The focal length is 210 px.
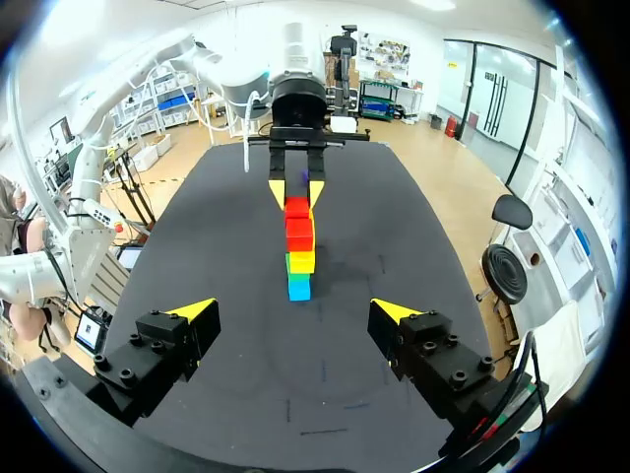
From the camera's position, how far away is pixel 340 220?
1.378 ft

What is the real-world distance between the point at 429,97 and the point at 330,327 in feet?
17.58

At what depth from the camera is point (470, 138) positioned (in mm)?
2865

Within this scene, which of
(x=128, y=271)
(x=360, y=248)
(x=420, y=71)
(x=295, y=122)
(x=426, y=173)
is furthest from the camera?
(x=420, y=71)

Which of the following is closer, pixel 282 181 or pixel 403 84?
pixel 282 181

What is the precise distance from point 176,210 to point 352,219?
1.370 ft

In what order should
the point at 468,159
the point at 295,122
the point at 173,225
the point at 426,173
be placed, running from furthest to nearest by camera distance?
the point at 468,159, the point at 426,173, the point at 173,225, the point at 295,122

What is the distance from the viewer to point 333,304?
29.4cm

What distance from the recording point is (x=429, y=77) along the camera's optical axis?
10.077ft

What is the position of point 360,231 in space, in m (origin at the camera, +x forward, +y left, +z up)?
(0.399, -0.116, -0.003)

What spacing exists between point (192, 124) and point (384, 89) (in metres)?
3.97

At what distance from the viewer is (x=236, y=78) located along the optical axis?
0.917ft

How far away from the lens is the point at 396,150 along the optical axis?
2430 mm

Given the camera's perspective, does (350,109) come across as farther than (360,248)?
Yes

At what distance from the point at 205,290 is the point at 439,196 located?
7.100ft

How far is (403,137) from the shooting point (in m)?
2.80

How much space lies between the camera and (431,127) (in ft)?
11.36

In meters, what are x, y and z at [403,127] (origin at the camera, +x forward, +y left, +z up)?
(3.181, -1.866, 1.877)

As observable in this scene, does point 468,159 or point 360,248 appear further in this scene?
point 468,159

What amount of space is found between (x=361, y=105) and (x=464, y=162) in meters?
2.11

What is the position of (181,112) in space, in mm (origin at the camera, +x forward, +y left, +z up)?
(3397, 2565, 2495)

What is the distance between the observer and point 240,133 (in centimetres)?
278.4

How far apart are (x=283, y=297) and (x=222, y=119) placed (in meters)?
4.08
